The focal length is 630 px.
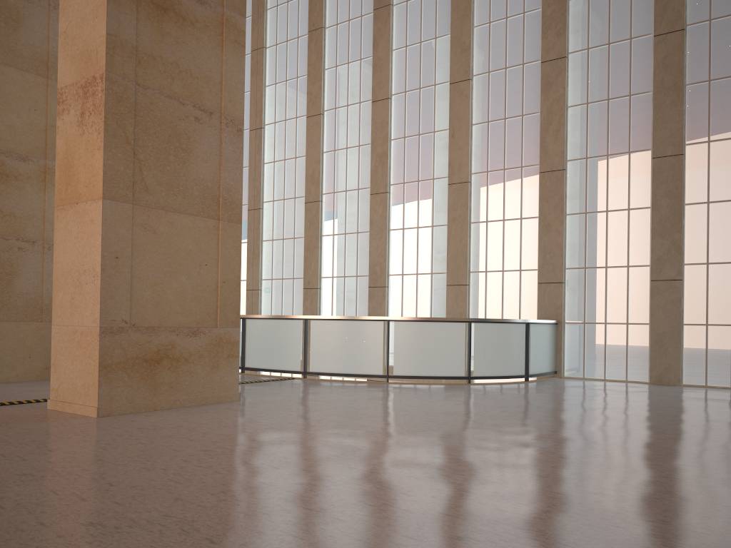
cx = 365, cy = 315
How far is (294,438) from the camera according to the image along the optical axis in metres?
8.60

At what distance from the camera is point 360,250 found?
24.2m

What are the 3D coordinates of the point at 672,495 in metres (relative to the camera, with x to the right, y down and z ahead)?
(2.92, 1.71, 6.01)

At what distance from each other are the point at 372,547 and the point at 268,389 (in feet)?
34.7

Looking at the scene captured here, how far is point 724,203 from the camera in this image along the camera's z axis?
1710cm

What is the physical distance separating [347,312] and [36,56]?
13.2m

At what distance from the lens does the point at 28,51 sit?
15703mm

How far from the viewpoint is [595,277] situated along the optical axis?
19040 millimetres

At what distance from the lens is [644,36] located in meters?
18.4

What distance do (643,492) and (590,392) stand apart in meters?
9.75

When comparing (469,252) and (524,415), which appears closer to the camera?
(524,415)

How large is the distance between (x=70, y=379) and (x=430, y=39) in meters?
17.8

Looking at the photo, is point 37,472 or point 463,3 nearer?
point 37,472

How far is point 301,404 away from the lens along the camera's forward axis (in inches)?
480

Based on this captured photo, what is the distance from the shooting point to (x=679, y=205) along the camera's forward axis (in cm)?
1759

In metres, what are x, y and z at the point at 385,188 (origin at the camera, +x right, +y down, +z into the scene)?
(0.75, -4.70, 23.41)

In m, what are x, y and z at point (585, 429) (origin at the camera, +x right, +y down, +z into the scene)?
(3.39, 1.77, 9.75)

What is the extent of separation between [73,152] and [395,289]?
14.1 metres

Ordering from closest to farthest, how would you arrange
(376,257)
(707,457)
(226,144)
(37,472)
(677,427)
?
1. (37,472)
2. (707,457)
3. (677,427)
4. (226,144)
5. (376,257)

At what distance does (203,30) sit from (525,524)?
10.7 m

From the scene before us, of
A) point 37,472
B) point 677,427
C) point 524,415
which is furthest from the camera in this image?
point 524,415

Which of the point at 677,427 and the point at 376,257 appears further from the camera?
the point at 376,257

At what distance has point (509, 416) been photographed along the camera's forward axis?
11.1 metres
